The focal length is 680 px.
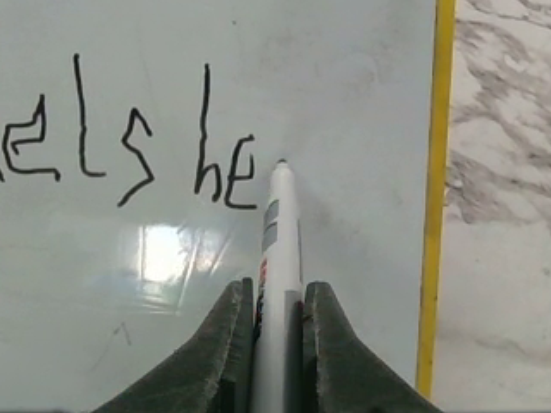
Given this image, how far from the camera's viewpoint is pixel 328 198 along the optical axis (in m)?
0.222

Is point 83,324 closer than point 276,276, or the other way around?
point 276,276

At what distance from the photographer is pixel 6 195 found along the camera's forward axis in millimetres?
226

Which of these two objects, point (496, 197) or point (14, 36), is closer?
point (14, 36)

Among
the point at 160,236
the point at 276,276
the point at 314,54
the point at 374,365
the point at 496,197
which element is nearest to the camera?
the point at 374,365

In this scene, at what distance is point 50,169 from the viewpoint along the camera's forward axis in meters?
0.222

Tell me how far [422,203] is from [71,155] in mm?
115

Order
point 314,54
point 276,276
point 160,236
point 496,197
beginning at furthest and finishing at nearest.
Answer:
point 496,197, point 160,236, point 314,54, point 276,276

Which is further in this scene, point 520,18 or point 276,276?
point 520,18

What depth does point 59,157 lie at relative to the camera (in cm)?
22.1

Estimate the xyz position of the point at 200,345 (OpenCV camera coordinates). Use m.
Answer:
(-0.012, 0.022, 0.106)

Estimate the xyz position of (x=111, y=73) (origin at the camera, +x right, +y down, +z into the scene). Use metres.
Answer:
(-0.050, -0.041, 0.211)

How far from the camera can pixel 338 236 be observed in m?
0.226

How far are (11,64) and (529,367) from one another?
242 millimetres

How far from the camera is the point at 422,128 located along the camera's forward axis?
0.213 meters

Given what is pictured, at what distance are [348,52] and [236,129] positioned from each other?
43 millimetres

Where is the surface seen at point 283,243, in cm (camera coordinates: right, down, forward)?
(0.2, 0.9, 16.4)

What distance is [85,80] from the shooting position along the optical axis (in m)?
0.212

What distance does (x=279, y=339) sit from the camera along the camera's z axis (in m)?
0.123

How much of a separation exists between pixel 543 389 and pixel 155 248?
0.598ft

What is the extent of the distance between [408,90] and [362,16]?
0.088ft

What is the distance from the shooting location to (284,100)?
0.695 feet

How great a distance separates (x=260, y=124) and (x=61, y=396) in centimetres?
12.6
